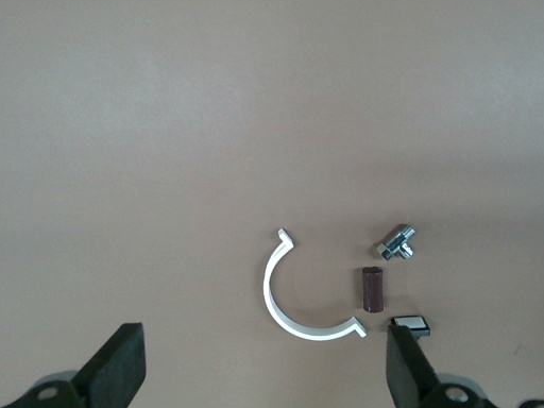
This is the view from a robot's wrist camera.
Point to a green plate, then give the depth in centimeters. Green plate not found.
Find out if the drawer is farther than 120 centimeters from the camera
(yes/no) No drawer visible.
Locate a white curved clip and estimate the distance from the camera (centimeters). (316, 334), 61.7 centimeters
